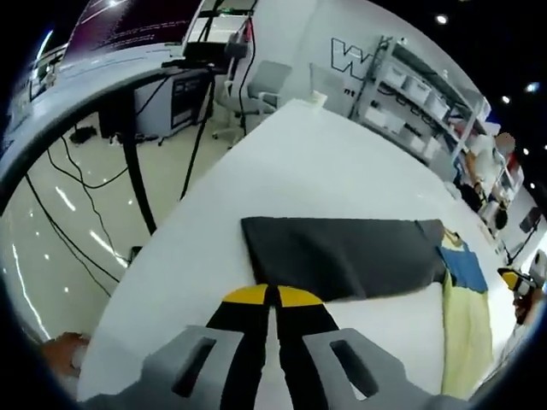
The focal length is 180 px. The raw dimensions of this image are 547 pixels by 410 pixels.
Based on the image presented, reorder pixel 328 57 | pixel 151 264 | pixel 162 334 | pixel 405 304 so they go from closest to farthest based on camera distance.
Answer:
1. pixel 162 334
2. pixel 151 264
3. pixel 405 304
4. pixel 328 57

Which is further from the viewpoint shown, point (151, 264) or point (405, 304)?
point (405, 304)

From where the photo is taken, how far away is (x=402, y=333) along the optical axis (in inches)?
4.79

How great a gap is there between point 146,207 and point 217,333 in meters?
0.535

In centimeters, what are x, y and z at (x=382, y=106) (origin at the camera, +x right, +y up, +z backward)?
(140.0, 130.6, -185.1)

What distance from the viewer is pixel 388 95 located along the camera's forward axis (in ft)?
6.108

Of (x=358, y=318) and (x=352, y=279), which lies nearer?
(x=358, y=318)

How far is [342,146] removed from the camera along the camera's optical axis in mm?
447

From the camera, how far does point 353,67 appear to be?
5.815 feet

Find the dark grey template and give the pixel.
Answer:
(342, 256)

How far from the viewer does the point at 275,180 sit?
0.809ft

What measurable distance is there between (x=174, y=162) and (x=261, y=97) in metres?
0.942

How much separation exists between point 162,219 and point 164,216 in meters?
0.024

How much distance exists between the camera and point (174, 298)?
0.352 feet

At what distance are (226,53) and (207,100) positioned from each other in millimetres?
669

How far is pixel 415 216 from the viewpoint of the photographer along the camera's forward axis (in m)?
0.305

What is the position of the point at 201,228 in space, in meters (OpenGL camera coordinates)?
(-0.072, -0.022, -0.160)

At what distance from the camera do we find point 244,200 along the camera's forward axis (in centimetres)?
20.2
